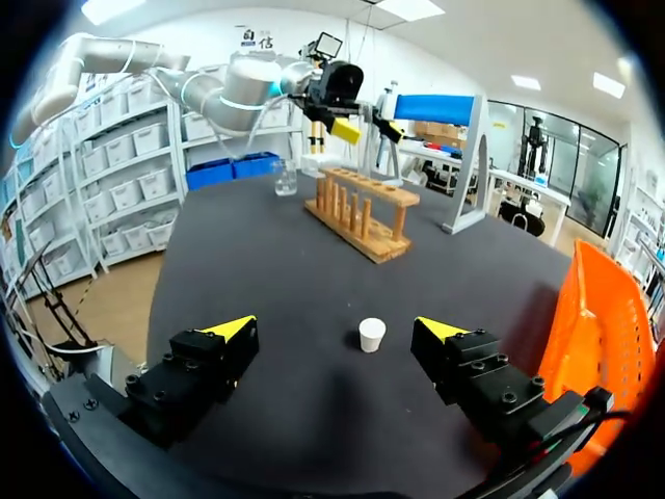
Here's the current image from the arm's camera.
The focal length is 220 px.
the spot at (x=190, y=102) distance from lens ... 363 mm
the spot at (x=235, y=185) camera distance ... 674 mm
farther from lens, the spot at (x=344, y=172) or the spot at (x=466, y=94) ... the spot at (x=466, y=94)
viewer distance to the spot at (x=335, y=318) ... 205 mm
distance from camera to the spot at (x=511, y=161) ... 4005 mm
